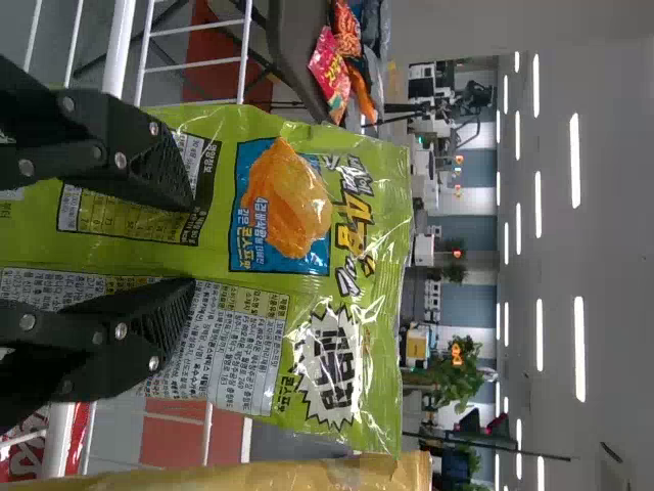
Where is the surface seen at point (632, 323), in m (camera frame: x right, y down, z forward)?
(2.644, 0.711, 3.510)

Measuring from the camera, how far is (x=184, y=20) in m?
1.789

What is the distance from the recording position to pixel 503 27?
73.34 inches

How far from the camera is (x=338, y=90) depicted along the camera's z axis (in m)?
1.245

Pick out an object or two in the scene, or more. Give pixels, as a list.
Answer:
- green bag (357, 224)

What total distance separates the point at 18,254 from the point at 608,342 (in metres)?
4.803

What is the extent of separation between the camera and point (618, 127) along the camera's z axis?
388.7 centimetres

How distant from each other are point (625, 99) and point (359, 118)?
3652 millimetres

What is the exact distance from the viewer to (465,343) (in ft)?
24.084

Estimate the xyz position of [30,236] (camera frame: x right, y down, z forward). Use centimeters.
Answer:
(-13.0, -0.3, 17.2)

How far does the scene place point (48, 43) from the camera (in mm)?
1193

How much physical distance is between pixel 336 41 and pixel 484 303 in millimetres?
7115

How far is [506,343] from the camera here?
715.4cm

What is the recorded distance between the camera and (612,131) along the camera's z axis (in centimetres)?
400.0

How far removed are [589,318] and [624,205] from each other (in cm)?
136.2

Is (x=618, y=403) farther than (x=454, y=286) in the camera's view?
No

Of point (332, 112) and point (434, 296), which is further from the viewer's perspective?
point (434, 296)

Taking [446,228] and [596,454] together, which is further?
[446,228]
